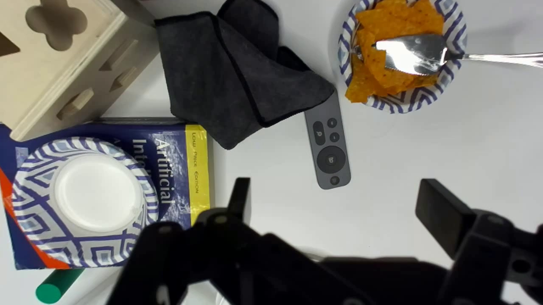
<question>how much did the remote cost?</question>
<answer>Can't tell the remote's price from a photo.</answer>
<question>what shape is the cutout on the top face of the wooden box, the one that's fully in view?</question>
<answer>like a flower or four-leaf clover</answer>
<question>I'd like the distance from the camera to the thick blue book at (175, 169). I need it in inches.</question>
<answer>14.5 inches</answer>
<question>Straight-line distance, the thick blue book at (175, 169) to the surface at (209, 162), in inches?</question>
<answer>1.6 inches</answer>
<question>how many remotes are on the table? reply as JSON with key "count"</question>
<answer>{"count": 1}</answer>
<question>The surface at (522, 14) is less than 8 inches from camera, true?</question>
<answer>no</answer>
